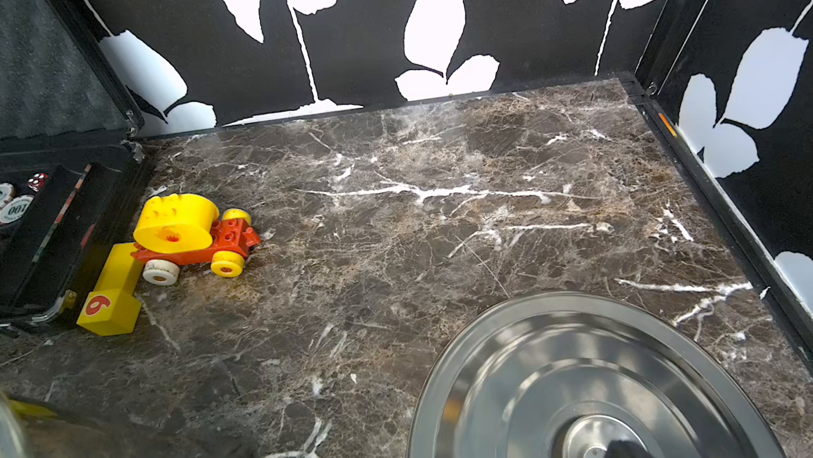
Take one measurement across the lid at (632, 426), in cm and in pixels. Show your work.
True size ≈ 26.1 cm
Opposite edges: (413, 426), (767, 426)
Size in pixels = 767 - 413 = 354 px
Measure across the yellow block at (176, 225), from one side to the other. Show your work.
True size ≈ 4.9 cm
Opposite edges: (176, 194), (176, 252)
Size in pixels = 252 - 194 = 58 px
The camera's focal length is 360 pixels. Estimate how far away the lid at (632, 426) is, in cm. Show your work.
Depth = focal length · true size / size in pixels = 360 · 26.1 / 354 = 26.5 cm
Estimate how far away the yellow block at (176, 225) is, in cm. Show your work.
Depth = focal length · true size / size in pixels = 360 · 4.9 / 58 = 30.4 cm
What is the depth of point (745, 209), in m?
0.411
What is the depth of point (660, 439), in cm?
24.4
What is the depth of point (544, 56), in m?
0.486
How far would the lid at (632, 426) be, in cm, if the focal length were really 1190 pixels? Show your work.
Depth = focal length · true size / size in pixels = 1190 · 26.1 / 354 = 87.7 cm
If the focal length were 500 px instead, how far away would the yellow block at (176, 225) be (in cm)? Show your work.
Depth = focal length · true size / size in pixels = 500 · 4.9 / 58 = 42.2 cm
